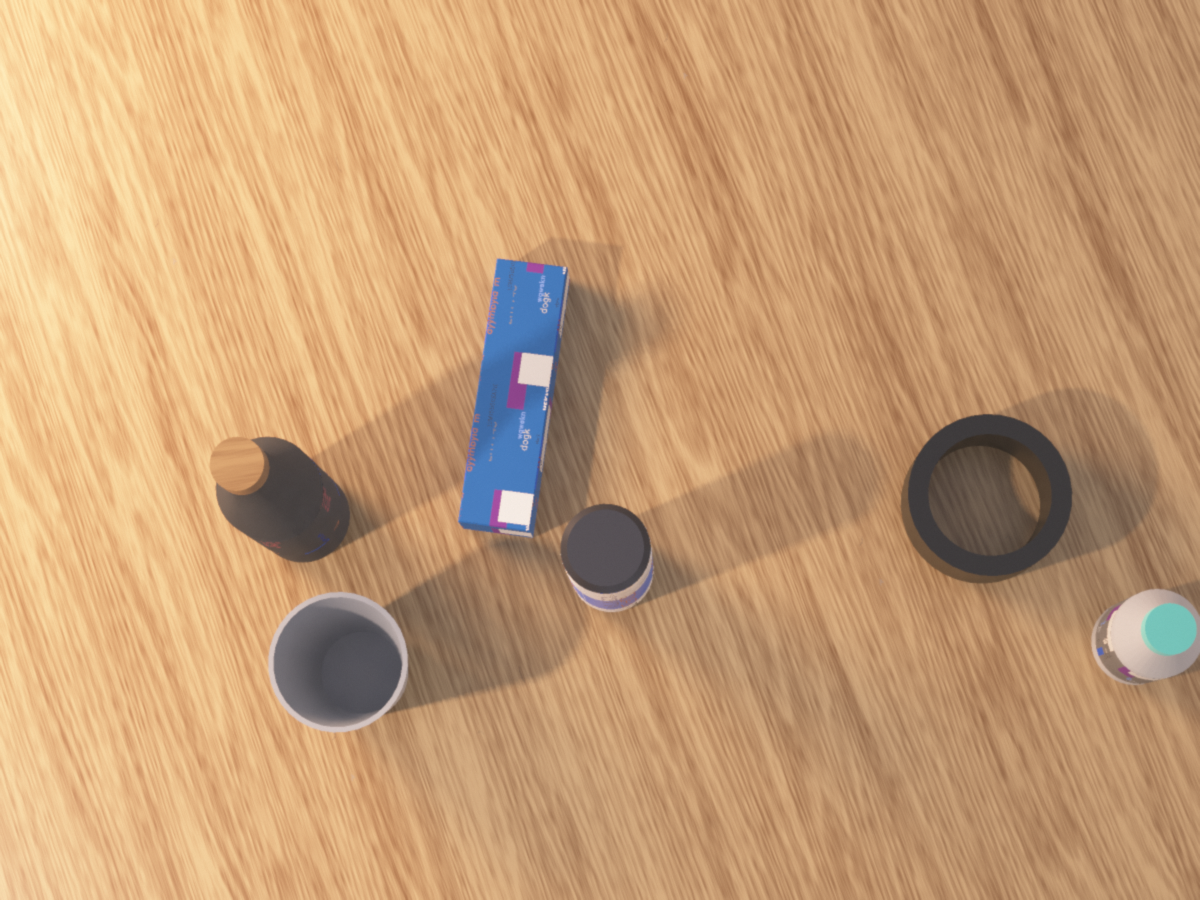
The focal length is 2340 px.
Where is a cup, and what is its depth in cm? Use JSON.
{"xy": [338, 662], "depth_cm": 149.1}
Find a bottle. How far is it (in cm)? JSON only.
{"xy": [279, 497], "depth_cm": 133.7}
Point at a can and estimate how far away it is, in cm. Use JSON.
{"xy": [608, 557], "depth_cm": 136.4}
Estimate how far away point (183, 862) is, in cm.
147.9
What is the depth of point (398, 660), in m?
1.490
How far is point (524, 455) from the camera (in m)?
1.473
